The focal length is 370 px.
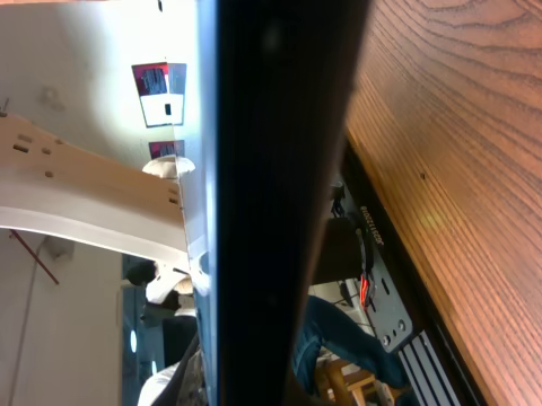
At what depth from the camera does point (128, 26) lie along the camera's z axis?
296.1 cm

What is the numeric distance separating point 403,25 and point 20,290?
4.49 metres

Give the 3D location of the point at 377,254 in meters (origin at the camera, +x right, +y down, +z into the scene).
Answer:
(0.097, 0.047, 0.343)

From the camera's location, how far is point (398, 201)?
1.152 feet

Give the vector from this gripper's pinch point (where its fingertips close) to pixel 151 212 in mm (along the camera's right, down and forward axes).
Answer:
(-82, -27, 171)

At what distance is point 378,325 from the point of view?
35.8 cm

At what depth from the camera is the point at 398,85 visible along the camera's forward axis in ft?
1.06

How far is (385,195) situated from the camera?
1.217ft

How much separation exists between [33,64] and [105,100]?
2.253 ft

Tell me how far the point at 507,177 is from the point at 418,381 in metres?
0.20

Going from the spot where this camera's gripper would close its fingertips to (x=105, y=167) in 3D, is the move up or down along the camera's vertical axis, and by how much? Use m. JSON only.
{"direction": "up", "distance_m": 0.060}

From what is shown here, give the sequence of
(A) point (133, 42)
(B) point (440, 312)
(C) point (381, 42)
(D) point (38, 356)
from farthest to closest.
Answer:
1. (D) point (38, 356)
2. (A) point (133, 42)
3. (C) point (381, 42)
4. (B) point (440, 312)

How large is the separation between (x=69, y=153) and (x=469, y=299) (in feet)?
0.99

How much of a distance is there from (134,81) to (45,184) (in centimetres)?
345.6

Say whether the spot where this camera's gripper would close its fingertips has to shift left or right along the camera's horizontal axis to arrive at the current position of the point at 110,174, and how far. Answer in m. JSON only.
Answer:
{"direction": "left", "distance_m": 0.110}

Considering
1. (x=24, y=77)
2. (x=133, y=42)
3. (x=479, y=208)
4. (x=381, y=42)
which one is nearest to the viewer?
(x=479, y=208)

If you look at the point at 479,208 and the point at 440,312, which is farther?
the point at 440,312

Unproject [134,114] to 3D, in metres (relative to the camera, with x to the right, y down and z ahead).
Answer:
(-1.357, -0.883, 3.544)

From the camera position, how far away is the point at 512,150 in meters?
0.22

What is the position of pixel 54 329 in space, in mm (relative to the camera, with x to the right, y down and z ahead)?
(-2298, 1350, 3712)

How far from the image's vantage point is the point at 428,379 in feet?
1.01

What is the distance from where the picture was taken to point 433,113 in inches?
11.18

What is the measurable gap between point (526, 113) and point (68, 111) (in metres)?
4.06

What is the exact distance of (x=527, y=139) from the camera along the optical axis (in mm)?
210

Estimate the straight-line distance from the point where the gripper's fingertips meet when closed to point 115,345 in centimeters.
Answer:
436.6

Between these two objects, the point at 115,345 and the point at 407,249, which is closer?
the point at 407,249

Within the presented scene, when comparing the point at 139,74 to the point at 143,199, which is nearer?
the point at 143,199
